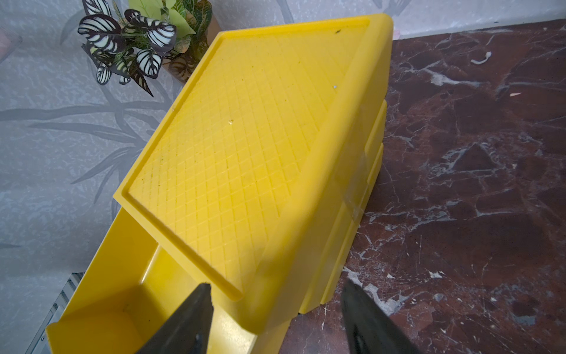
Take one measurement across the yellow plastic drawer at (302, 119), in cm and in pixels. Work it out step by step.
Physical size ≈ 19.9 cm
Endpoints: (198, 282), (370, 15)
Apparent size = √((370 − 198)² + (282 − 15)²) = 318 px
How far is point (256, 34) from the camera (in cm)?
19.9
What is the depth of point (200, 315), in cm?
8.1
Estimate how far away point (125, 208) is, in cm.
17.6
